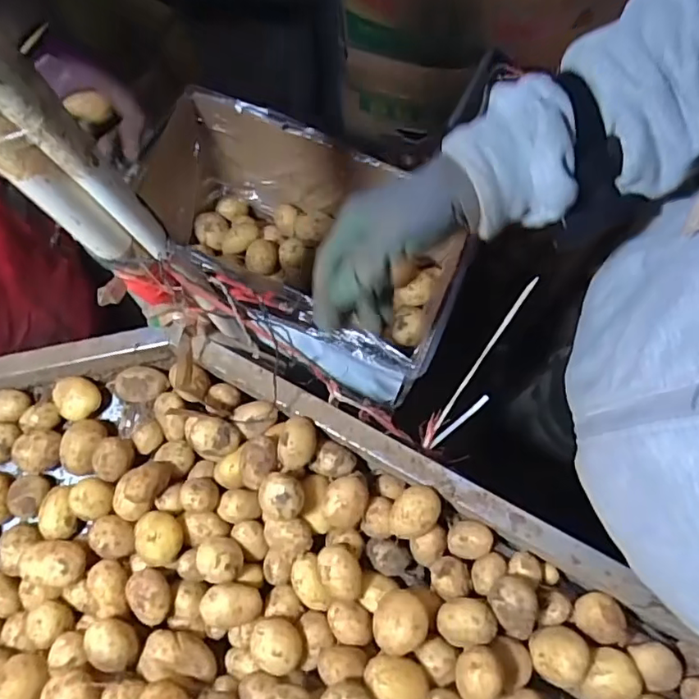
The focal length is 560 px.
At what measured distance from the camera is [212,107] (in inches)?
28.77

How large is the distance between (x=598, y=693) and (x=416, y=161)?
98.9 cm

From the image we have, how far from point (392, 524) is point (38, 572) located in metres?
0.337

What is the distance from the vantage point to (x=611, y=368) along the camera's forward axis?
40.0cm

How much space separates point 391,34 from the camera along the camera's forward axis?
0.865 metres

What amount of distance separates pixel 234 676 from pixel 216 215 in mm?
635

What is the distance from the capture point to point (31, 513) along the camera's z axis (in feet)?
1.939

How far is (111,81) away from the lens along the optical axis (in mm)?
595

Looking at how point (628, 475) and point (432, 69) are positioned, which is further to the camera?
point (432, 69)

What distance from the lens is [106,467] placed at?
573 mm

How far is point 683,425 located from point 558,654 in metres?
0.291

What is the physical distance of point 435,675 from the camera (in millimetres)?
485

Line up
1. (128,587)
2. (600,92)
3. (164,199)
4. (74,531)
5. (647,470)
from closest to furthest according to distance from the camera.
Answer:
(647,470) < (600,92) < (128,587) < (74,531) < (164,199)

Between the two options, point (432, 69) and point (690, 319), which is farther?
point (432, 69)

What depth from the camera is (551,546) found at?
0.510 metres

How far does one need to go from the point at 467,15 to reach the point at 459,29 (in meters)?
0.033

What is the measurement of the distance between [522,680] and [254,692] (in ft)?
0.768

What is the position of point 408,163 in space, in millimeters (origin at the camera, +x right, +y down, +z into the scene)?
(127, -398, 1199)

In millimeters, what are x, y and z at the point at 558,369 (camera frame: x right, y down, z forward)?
(281, 27, 755)

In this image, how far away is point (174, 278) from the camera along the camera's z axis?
464 mm

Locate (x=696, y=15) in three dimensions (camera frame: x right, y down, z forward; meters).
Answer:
(0.215, -0.206, 0.347)

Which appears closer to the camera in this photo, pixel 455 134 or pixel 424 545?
pixel 455 134

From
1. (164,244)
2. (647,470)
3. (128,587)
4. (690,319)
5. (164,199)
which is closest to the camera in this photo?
(690,319)
